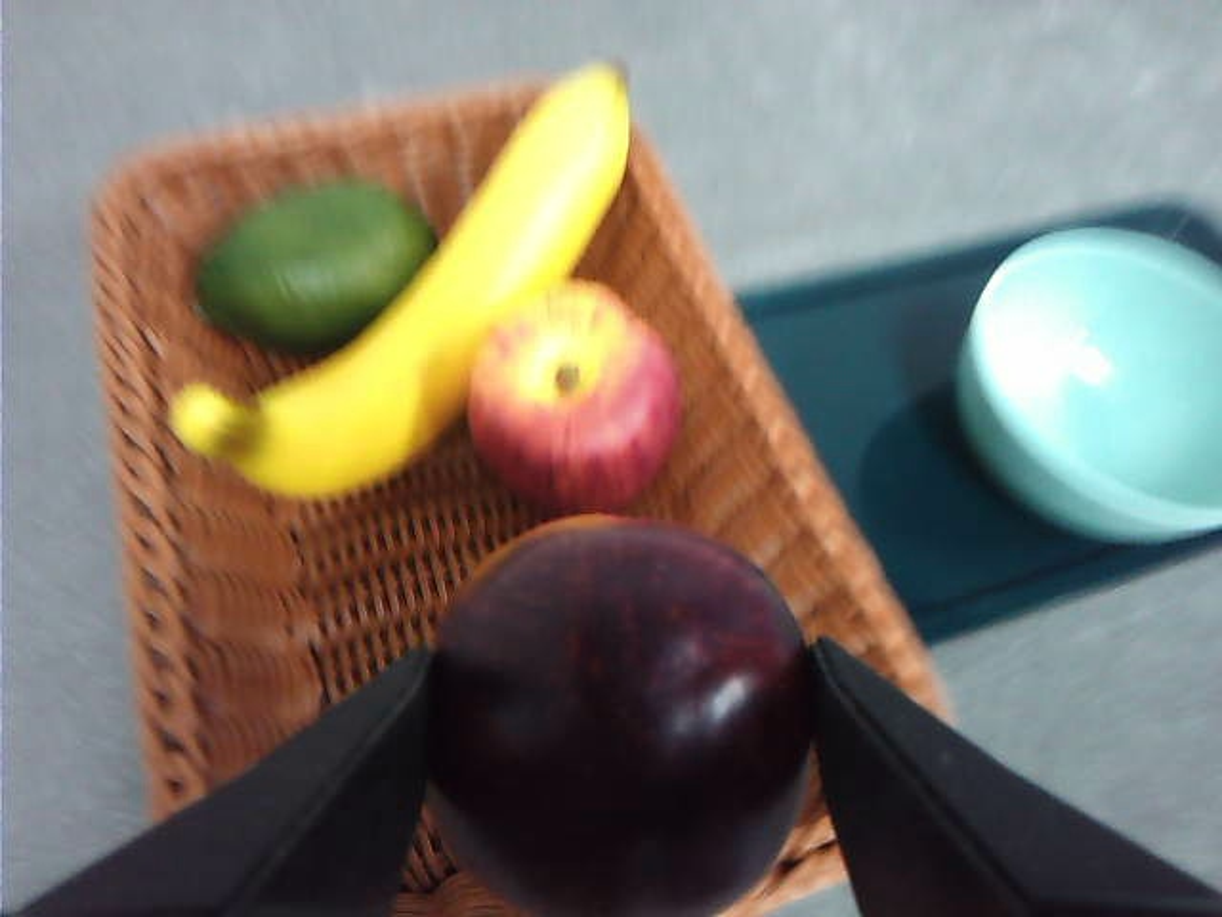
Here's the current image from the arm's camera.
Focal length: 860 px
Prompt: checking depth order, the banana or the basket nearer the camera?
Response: The basket

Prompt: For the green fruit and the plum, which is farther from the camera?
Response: The green fruit

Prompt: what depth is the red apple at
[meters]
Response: 0.263 meters

